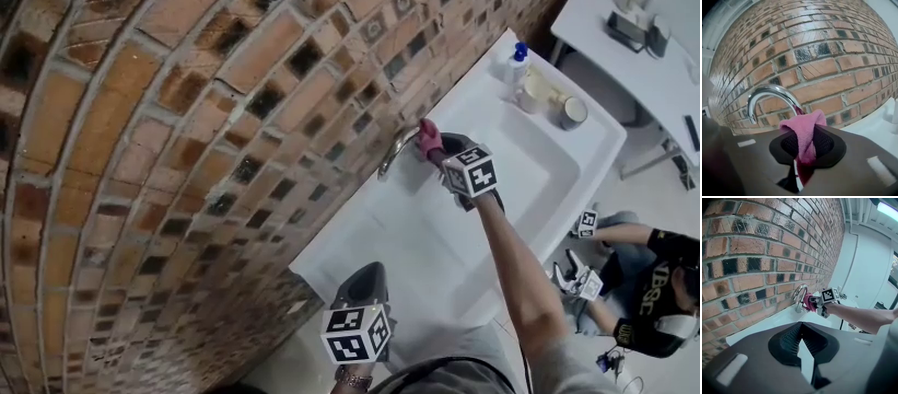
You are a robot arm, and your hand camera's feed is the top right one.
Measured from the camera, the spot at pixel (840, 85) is 15 centimeters away.
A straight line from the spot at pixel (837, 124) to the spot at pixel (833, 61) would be 22 centimeters long.
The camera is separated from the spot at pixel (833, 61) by 14 centimeters.
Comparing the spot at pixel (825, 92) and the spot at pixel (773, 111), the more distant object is the spot at pixel (773, 111).
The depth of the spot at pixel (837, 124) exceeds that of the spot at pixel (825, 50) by 4 centimeters.
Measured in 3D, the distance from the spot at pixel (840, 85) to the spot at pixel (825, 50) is 12 centimeters.
